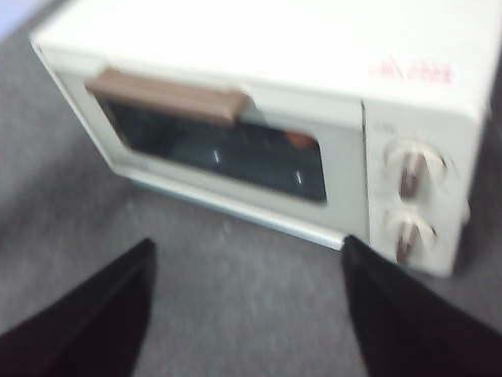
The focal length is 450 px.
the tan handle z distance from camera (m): 0.31
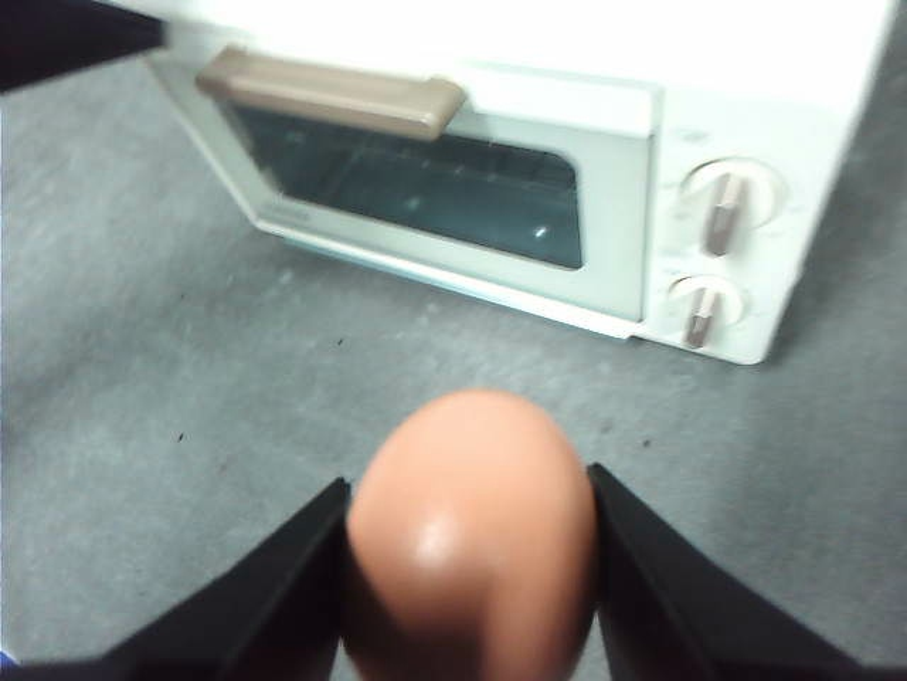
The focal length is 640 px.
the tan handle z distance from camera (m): 0.26
